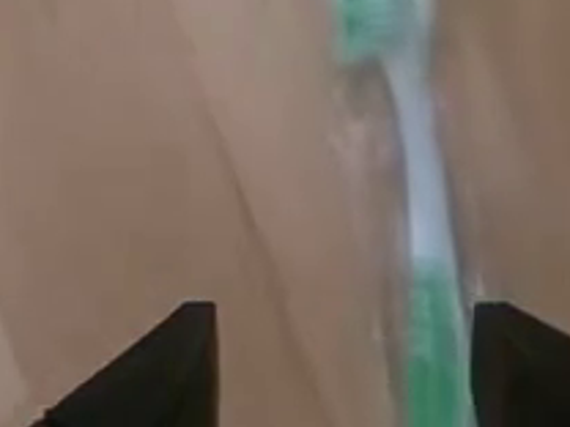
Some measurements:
Q: Measure how far the wrapped green brush at column 434, row 362 and pixel column 335, row 176 are from each other. Measure in cm.
A: 3.5 centimeters
Q: Tell me if the wrapped green brush at column 434, row 362 is beyond 10 centimeters from the camera.
A: Yep
Q: Give me the range from the camera to pixel column 426, row 223. Measure in cm.
A: 14.8 centimeters
Q: depth of pixel column 423, row 78
Measure in cm.
A: 14.9 centimeters
